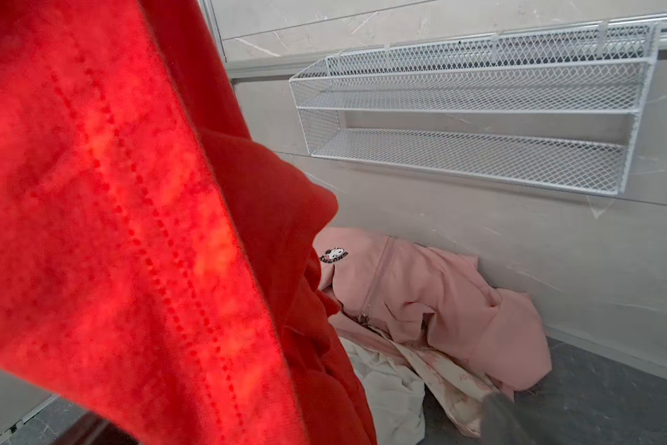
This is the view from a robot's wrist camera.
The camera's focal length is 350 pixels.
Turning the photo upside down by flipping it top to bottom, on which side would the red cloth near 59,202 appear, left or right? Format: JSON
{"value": "left"}

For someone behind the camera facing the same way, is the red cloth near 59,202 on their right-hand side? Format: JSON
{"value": "no"}

